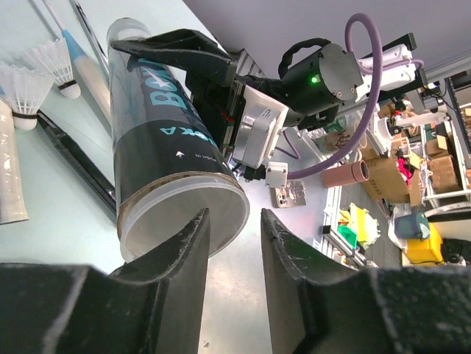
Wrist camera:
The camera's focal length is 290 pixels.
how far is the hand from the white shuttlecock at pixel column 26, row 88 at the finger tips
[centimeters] 37.2cm
